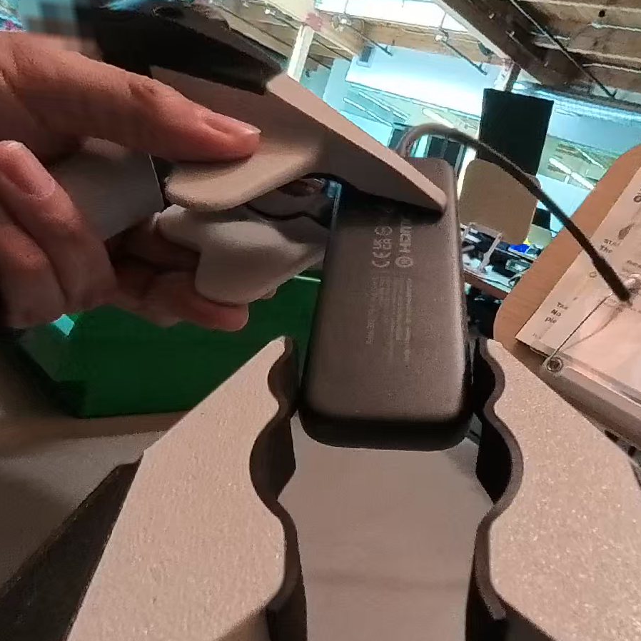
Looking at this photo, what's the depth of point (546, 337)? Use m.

0.407 m or so.

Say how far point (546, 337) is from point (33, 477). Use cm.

approx 33.1 cm

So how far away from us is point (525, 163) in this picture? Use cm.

It's 195.8 cm away.

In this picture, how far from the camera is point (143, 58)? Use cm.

Roughly 19.9 cm from the viewpoint.

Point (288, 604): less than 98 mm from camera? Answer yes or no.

Yes

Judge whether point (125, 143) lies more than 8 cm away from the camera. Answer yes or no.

Yes

